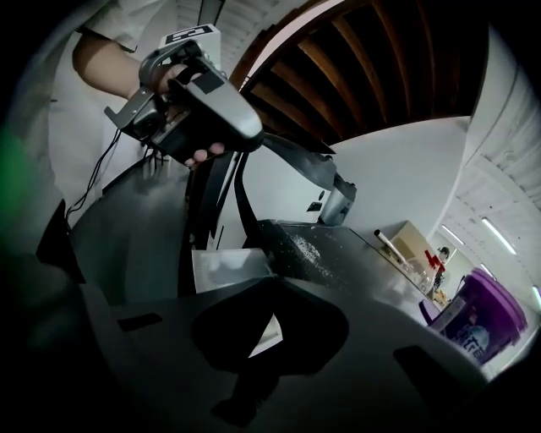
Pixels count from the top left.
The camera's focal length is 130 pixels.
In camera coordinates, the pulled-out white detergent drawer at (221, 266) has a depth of 176mm.
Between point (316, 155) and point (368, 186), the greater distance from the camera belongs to point (368, 186).
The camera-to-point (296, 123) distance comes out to 1275mm.
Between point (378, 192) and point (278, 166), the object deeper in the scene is point (378, 192).
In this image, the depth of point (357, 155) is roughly 1293mm.
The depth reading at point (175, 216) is 1172mm.
